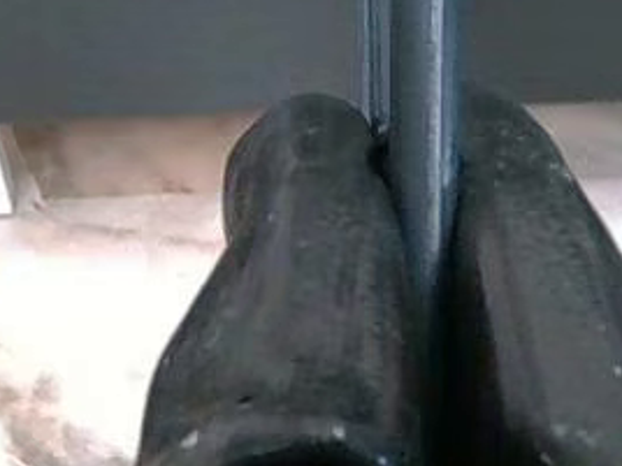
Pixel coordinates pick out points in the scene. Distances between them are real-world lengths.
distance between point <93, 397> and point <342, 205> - 91.4 centimeters
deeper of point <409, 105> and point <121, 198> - point <121, 198>
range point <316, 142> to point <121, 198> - 106.9 centimeters
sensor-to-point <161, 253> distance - 106.9 centimeters
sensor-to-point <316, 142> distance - 7.7 centimeters
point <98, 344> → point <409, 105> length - 94.7 centimeters
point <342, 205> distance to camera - 7.0 centimeters
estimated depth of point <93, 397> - 94.3 centimeters
